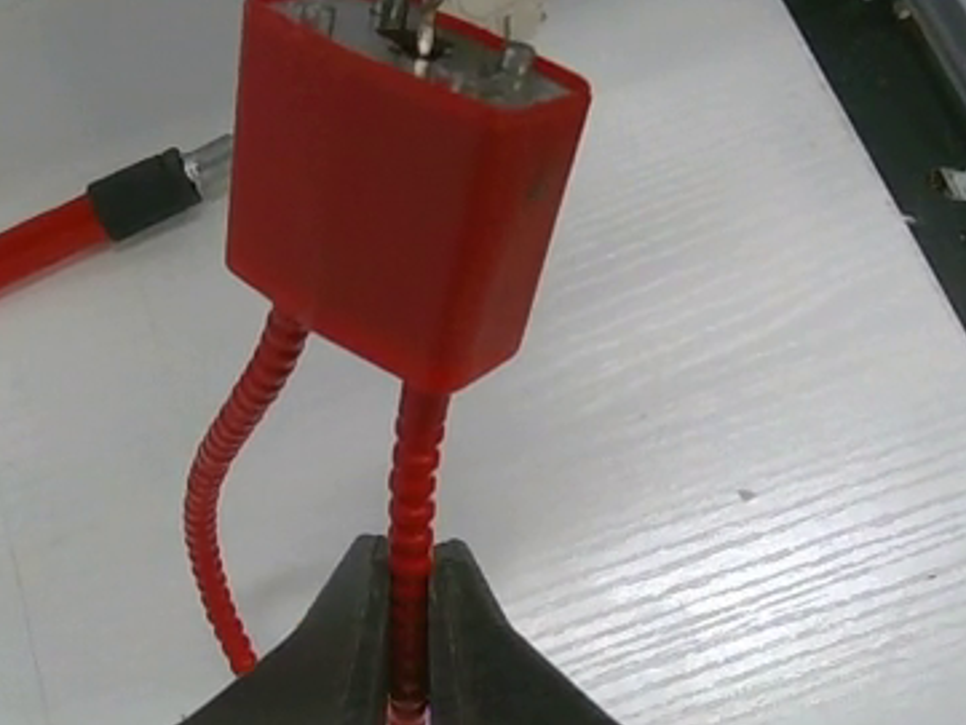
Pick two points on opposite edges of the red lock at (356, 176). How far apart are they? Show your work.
Actual size: about 3.3 cm
Endpoints: (237, 142), (551, 232)
Size in pixels = sqrt((551 - 237)^2 + (232 - 142)^2) = 327 px
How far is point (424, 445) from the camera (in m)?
0.112
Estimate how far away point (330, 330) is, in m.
0.107
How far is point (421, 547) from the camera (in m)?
0.123
